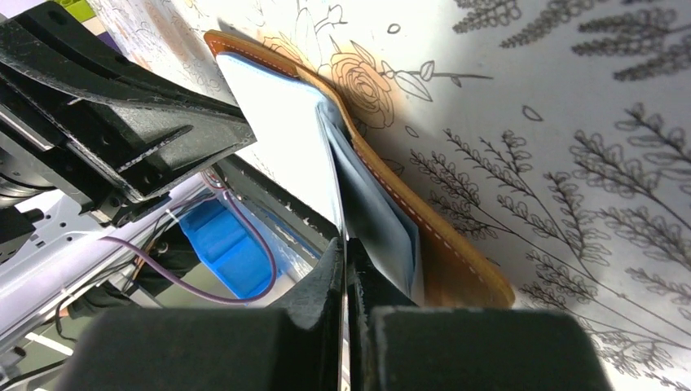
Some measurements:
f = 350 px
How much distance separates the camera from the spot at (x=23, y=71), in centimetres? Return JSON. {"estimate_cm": 15.5}
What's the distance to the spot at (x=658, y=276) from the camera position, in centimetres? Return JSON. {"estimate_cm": 7.1}
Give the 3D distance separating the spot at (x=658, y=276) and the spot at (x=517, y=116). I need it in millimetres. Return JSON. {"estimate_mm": 43}
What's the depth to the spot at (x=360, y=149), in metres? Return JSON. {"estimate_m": 0.117}
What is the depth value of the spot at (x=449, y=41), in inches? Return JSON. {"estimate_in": 2.8}
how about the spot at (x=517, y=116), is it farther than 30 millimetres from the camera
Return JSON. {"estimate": true}
